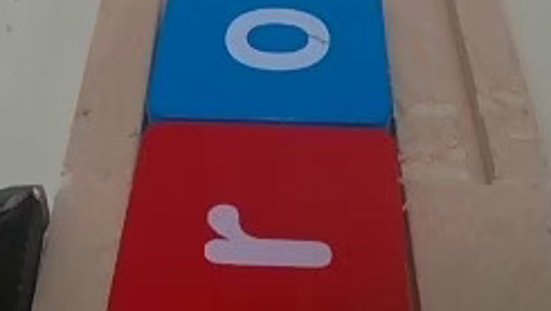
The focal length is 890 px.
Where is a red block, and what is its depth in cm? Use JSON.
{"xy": [264, 233], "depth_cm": 10.1}
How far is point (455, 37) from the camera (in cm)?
13.2
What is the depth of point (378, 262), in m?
0.098
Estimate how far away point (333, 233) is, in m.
0.101
